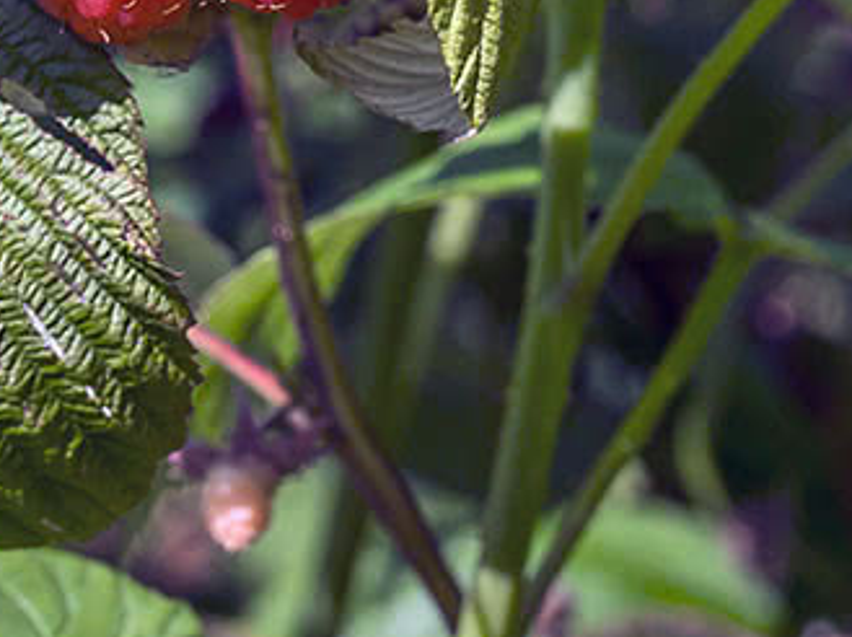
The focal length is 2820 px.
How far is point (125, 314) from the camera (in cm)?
24.0
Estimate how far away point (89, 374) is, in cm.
24.0
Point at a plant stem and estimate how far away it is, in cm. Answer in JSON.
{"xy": [319, 322], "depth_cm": 28.0}
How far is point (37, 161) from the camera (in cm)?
24.1
